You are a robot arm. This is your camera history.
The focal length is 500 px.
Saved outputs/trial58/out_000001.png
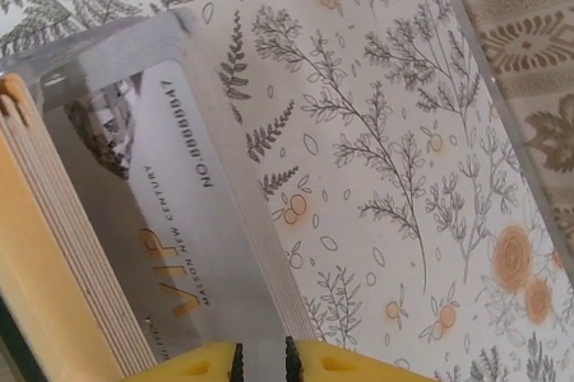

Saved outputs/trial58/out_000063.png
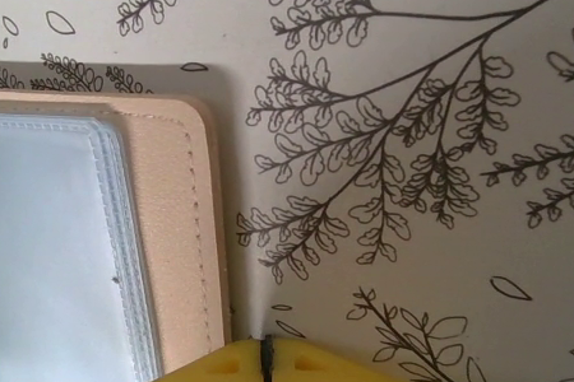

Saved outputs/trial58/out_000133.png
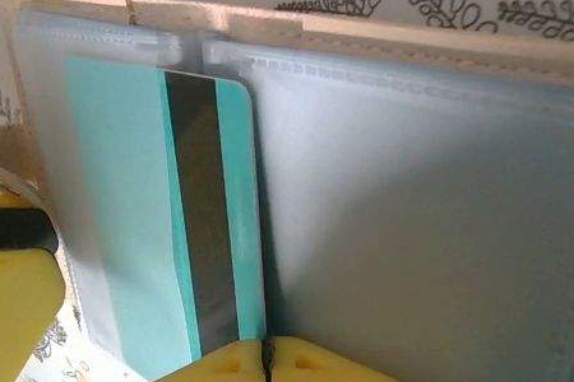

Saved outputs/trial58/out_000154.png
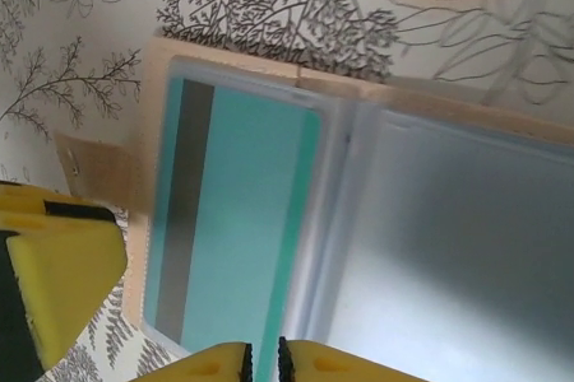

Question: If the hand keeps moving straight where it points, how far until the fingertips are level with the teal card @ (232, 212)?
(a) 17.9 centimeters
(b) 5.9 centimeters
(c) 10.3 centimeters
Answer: (b)

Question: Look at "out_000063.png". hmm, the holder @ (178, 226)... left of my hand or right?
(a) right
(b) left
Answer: (b)

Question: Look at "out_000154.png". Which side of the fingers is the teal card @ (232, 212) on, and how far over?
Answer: Left by 0.9 centimeters

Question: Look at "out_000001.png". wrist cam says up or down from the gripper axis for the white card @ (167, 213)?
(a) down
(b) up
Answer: (b)

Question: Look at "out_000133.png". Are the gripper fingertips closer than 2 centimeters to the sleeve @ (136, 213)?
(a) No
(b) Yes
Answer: (a)

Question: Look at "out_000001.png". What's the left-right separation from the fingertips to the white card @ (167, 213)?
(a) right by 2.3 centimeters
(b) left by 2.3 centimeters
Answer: (b)

